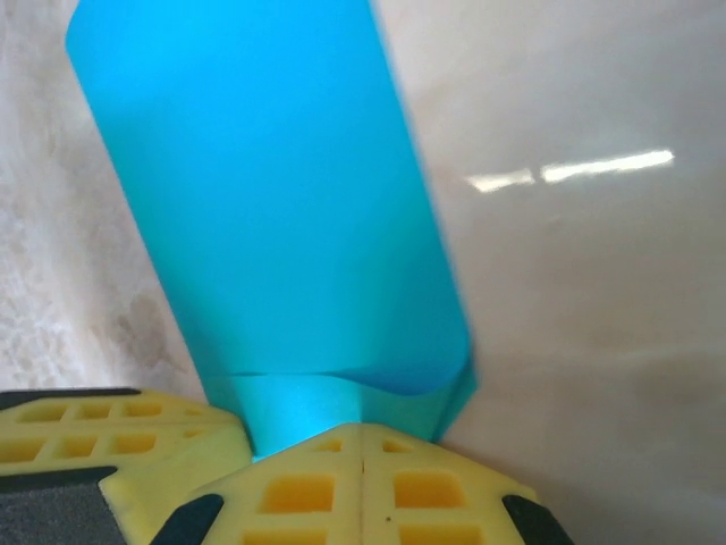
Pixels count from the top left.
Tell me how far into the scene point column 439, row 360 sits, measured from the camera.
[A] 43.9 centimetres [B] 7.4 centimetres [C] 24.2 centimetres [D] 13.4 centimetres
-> B
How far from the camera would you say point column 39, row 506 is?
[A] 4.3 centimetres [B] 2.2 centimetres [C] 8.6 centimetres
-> C
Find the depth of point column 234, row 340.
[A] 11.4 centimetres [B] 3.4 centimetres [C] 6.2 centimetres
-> A
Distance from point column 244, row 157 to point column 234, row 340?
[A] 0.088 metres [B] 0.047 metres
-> B
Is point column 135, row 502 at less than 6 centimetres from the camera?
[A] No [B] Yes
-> A
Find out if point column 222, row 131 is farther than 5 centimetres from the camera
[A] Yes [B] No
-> A
